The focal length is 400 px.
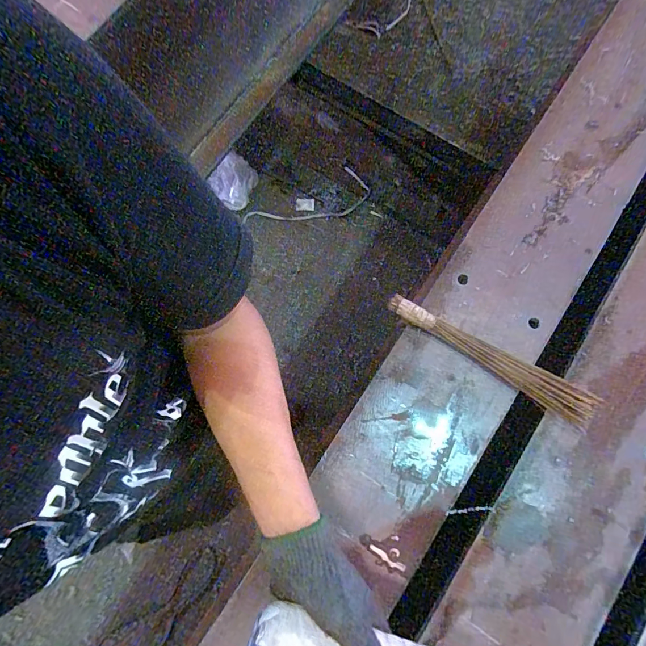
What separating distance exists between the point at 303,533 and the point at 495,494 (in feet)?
0.749

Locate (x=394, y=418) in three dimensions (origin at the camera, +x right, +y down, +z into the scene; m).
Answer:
(0.082, 0.110, 0.462)

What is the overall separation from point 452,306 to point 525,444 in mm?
176

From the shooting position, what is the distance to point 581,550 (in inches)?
16.88

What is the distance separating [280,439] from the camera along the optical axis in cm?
36.5

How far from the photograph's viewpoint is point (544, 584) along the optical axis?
426mm

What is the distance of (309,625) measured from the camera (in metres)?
0.326

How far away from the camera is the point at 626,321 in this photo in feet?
1.589

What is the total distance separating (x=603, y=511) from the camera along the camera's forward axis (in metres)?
0.434

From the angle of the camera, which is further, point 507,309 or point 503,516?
point 507,309

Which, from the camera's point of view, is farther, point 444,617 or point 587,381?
point 587,381

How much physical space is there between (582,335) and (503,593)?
0.303 m

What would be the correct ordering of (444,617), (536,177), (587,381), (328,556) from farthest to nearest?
(536,177), (587,381), (444,617), (328,556)

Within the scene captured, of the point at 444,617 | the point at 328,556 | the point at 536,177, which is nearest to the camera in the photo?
the point at 328,556

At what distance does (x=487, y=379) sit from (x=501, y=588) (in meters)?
0.221

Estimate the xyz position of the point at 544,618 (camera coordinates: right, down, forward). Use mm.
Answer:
(231, 309, 417)

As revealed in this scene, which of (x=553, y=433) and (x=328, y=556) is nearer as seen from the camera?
(x=328, y=556)

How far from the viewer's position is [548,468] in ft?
1.463

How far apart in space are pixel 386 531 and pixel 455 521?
0.255 ft

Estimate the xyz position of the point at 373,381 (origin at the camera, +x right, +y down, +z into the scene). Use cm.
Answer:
(6.0, 6.9, 47.1)

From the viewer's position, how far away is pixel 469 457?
452 mm

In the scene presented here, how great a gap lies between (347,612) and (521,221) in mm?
468

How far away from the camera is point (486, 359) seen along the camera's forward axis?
1.532ft
